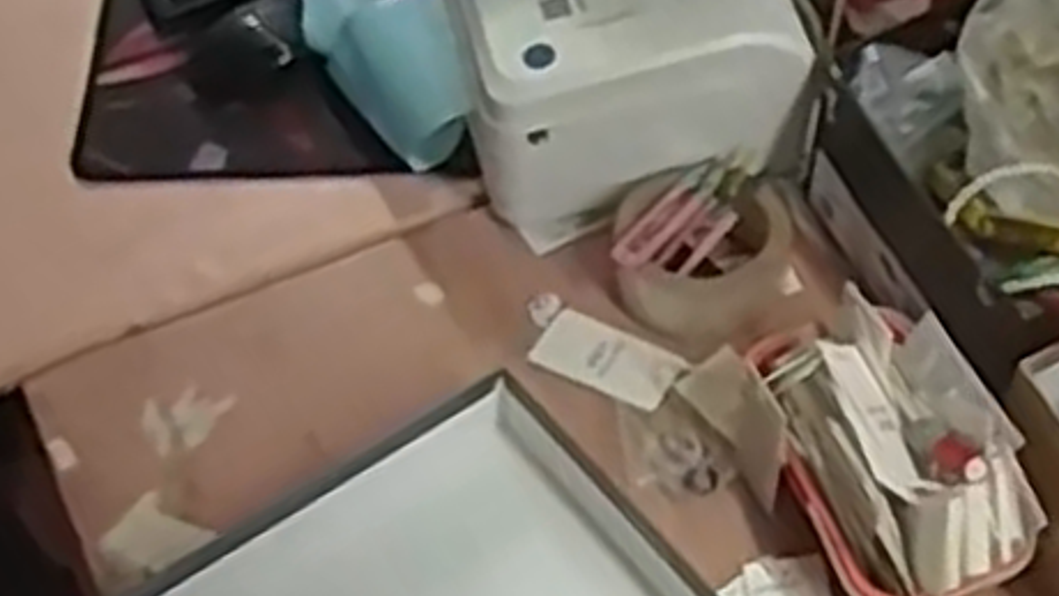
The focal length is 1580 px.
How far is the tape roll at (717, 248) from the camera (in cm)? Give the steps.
Edge pixels: (615, 288), (786, 231)
Real span ≈ 10.5 cm
Span in pixels = √((786 - 615)² + (288 - 231)²) = 180 px
Distance from the camera = focal length · real span / span in pixels = 1580 · 10.5 / 180 = 92.2 cm
